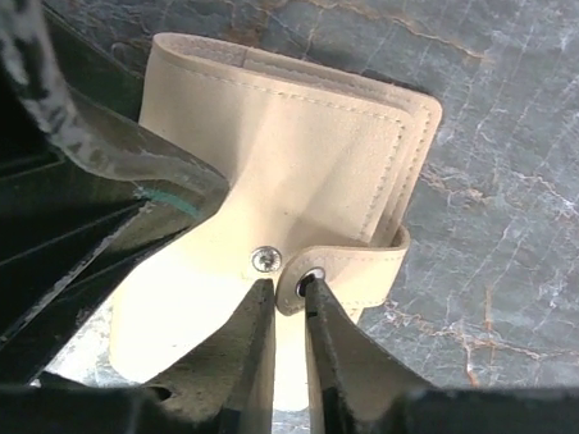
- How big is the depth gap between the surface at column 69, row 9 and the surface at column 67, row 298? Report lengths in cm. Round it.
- 3 centimeters
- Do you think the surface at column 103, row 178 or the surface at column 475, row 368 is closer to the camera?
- the surface at column 103, row 178
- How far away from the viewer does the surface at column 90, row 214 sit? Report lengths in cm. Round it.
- 10 centimeters
